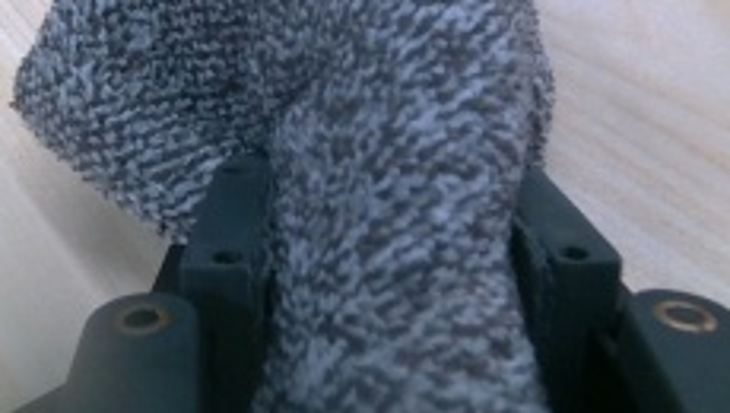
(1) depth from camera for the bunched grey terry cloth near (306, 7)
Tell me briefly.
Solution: Approximately 0.08 meters.
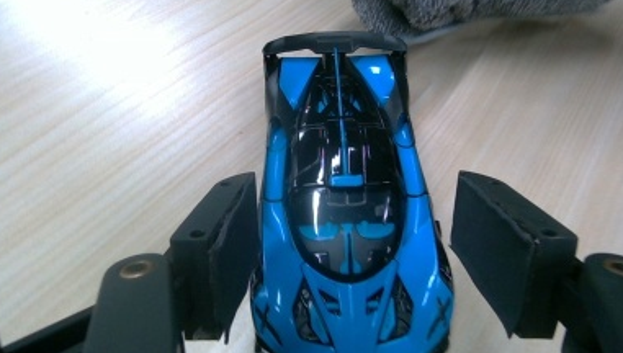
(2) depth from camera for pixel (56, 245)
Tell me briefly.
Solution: Approximately 0.15 meters.
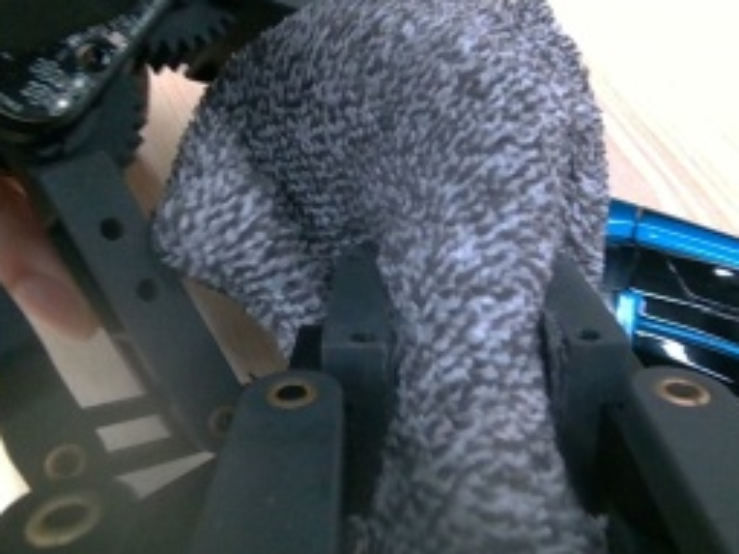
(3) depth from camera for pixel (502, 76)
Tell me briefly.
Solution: Approximately 0.08 meters.
